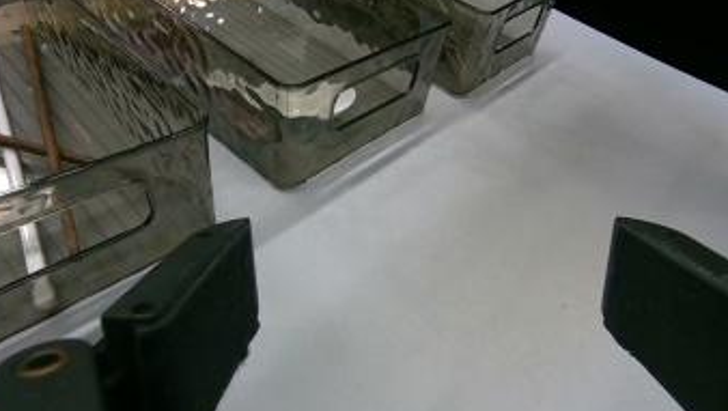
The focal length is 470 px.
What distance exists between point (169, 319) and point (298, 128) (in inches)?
8.14

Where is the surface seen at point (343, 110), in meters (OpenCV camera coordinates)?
(-0.014, -0.066, 0.326)

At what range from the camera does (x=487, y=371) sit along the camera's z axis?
230mm

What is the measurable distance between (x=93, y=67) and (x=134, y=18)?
4.3 centimetres

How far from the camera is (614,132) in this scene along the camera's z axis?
40.0 cm

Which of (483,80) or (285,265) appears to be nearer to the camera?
(285,265)

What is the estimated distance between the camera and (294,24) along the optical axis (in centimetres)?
44.0

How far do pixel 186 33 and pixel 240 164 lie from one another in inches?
3.24

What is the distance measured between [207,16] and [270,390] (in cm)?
34.6

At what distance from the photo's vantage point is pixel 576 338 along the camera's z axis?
249 mm

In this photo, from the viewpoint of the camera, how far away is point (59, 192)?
181 millimetres

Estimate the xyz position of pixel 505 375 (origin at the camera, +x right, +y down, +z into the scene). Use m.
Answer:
(0.071, 0.086, 0.229)

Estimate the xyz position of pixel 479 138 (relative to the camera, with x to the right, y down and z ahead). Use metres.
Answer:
(0.091, -0.052, 0.363)

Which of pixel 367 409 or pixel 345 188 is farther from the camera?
pixel 345 188

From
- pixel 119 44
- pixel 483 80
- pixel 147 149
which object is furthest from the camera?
pixel 483 80

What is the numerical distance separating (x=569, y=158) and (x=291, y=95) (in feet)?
0.770

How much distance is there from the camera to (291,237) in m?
0.271

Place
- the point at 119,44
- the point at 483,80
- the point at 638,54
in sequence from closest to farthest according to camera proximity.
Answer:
the point at 119,44 < the point at 483,80 < the point at 638,54

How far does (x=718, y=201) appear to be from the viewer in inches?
13.94

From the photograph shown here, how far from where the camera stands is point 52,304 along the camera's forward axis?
0.214 meters

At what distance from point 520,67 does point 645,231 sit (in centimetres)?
40.7

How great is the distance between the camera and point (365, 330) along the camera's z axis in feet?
0.776
